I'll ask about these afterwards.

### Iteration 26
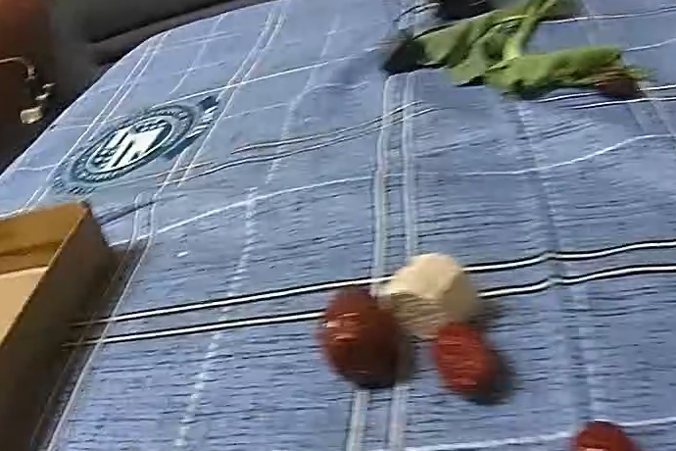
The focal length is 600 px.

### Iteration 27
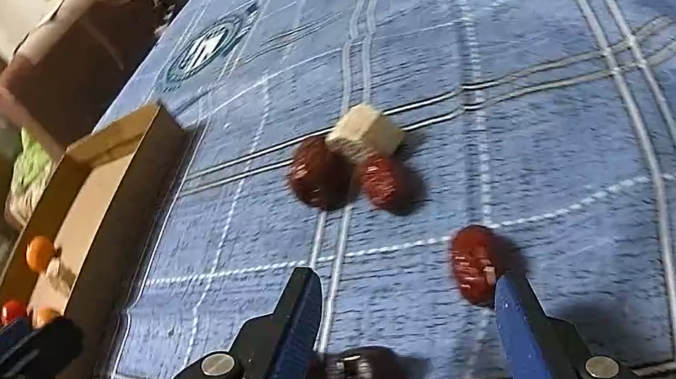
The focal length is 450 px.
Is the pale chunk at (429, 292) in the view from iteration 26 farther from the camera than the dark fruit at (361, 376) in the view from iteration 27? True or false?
True.
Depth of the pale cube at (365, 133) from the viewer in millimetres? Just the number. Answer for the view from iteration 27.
212
